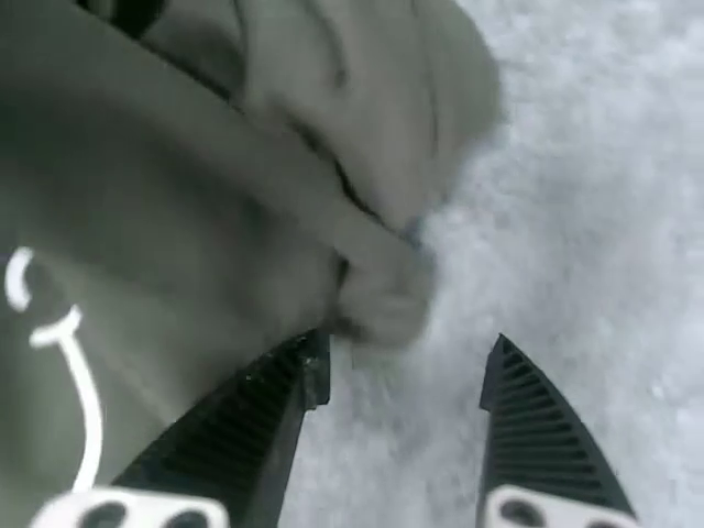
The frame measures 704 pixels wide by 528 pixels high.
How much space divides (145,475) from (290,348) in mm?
46

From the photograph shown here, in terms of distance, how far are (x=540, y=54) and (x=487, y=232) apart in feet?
0.144

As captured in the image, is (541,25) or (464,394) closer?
(541,25)

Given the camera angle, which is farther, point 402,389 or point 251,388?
point 402,389

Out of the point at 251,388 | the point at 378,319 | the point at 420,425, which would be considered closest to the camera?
the point at 251,388

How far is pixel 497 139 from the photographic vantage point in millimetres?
122

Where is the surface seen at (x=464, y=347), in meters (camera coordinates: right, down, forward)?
(0.030, 0.024, 0.144)

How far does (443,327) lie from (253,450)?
6.8 cm

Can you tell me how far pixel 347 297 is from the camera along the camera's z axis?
0.129 meters

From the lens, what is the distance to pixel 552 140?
0.122 meters

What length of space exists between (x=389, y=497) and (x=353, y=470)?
1.7cm

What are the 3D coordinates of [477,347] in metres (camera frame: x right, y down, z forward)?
(0.034, 0.024, 0.145)

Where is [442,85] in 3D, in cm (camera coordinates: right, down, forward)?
(1.8, -4.1, 11.4)

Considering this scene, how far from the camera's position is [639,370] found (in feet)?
0.490

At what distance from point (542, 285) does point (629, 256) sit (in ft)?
0.079

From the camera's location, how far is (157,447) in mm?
87

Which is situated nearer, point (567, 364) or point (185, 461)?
point (185, 461)

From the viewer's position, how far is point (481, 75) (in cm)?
11.6

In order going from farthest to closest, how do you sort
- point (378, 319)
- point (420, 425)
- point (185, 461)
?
point (420, 425)
point (378, 319)
point (185, 461)

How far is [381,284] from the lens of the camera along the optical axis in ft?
0.415

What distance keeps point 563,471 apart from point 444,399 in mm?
68

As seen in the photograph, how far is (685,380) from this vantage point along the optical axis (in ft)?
0.495

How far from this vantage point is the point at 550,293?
0.455ft
